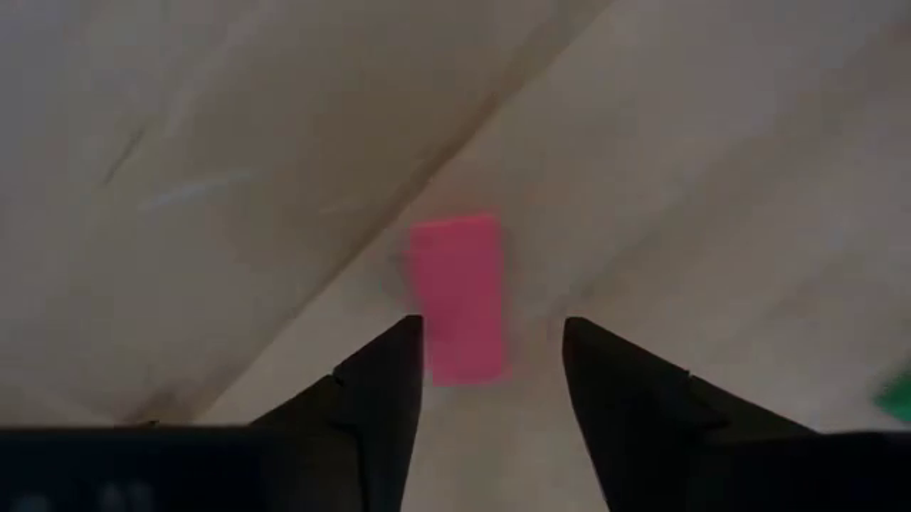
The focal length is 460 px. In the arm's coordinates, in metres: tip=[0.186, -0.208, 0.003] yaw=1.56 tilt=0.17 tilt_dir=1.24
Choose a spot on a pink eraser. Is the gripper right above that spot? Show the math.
Pink eraser: pixel (459, 297)
Going straight down, the gripper lands at: (491, 318)
Gap right in the image ≈ -0.008 m
Gap up in the image ≈ 0.007 m
Image right, in the arm's axes = (cos(yaw), sin(yaw)) = (cos(1.56), sin(1.56)) = (0.011, 1.000)
Image up, in the arm's axes = (-sin(yaw), cos(yaw)) = (-1.000, 0.011)
Move = gap right · image right + gap up · image up = -0.008 · (0.011, 1.000) + 0.007 · (-1.000, 0.011) = (-0.007, -0.008) m
New position = tip + move = (0.186, -0.208) + (-0.007, -0.008) = (0.179, -0.216) m
Distance to move = √((-0.007)² + (-0.008)²) = 0.011 m
Lined up (within 0.02 m)? 0.011 < 0.02, so yes
